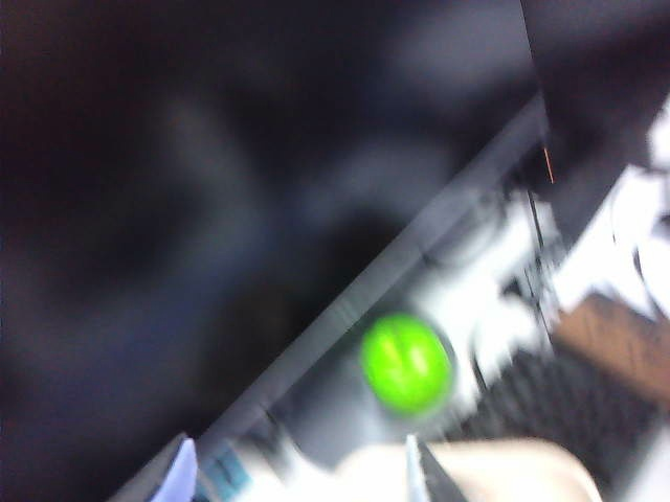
the green apple near column 407, row 364 left/right of gripper = right
jaw tips to the green apple near column 407, row 364 forward along the approach axis (cm) = 27.0
